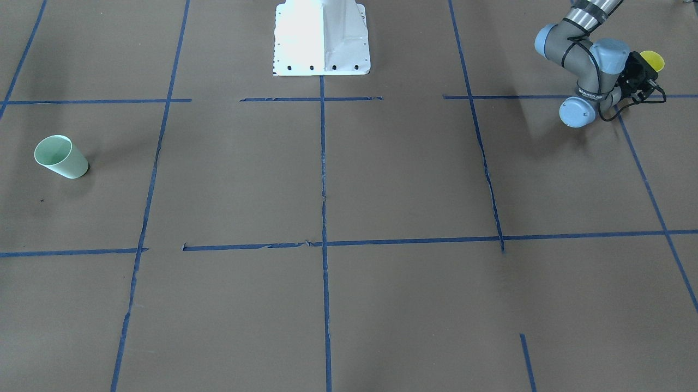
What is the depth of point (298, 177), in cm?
89.5
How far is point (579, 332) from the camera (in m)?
0.780
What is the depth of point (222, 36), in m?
1.070
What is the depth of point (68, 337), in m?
0.736
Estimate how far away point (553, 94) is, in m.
1.034
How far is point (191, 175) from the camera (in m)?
0.888
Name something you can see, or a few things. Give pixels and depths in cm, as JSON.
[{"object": "green cup", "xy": [58, 153], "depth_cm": 85.2}, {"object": "white pedestal column", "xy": [313, 38], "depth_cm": 100.1}]
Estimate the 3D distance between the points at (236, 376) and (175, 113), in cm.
64.8
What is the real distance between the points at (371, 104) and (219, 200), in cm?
45.7
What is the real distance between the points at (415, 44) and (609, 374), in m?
0.926
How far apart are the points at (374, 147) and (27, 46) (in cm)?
98.1
